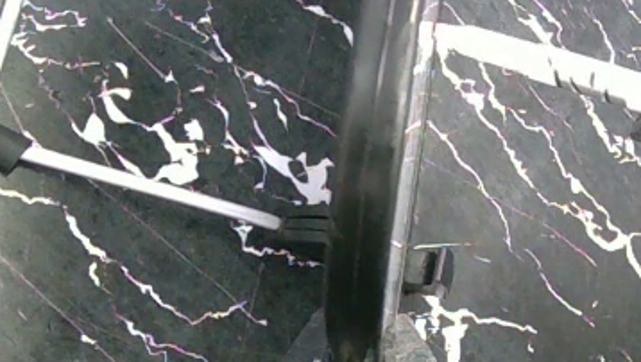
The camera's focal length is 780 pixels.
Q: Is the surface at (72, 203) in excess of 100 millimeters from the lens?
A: Yes
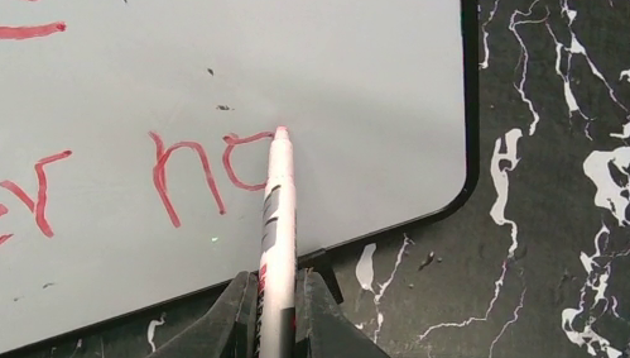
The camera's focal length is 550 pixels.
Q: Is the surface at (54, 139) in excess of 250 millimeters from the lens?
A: No
